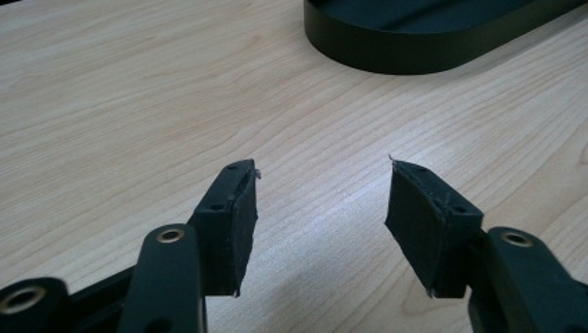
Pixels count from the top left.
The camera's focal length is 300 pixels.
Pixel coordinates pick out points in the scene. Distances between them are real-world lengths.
[request] Tell me the distance between the spot at pixel [502, 217] and the spot at pixel [174, 260].
[reply] Around 14.6 centimetres, point to point.
[request] What's the depth to the spot at pixel [502, 217]?
[reply] 14.0 centimetres or so.
[request] In three-dimensional space, how far apart are the spot at pixel [24, 106] and the spot at pixel [344, 210]?
[reply] Roughly 23.8 centimetres.
[request] The spot at pixel [275, 57] is how far from the camera?
[reply] It's about 23.4 centimetres away.
